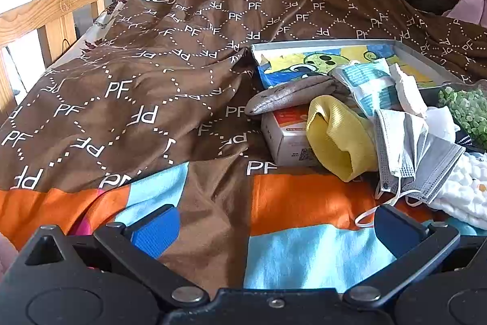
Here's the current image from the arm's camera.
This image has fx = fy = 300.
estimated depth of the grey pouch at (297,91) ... 34.4 centimeters
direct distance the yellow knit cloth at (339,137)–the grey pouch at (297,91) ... 7.8 centimeters
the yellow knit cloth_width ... 6.8 centimeters
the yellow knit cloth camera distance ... 30.2 centimeters
